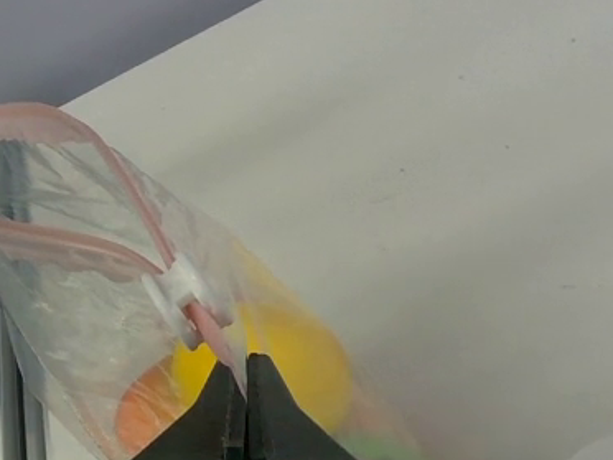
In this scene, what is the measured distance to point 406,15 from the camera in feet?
2.108

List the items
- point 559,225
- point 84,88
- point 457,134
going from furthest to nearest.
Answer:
point 84,88 → point 457,134 → point 559,225

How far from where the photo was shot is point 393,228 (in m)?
0.501

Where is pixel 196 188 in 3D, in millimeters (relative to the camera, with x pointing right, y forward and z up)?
(-101, 592, 37)

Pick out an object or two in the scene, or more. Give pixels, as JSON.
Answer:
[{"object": "pink zipper", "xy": [42, 231]}, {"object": "white slider", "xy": [177, 287]}]

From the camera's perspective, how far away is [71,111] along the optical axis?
0.728 m

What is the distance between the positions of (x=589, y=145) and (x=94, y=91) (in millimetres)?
520

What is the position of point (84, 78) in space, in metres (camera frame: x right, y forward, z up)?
(-0.272, 0.786, 0.185)

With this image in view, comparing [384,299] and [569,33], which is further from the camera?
[569,33]

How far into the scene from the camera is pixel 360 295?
18.69 inches

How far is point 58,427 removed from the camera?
0.483 metres

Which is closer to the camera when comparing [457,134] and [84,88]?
[457,134]

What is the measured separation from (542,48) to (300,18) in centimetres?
24.9

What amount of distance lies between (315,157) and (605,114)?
22.5 centimetres

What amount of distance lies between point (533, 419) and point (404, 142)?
0.251 meters

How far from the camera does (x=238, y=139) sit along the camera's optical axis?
0.613 meters

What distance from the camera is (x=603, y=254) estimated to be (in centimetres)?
44.0

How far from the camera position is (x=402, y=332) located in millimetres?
448
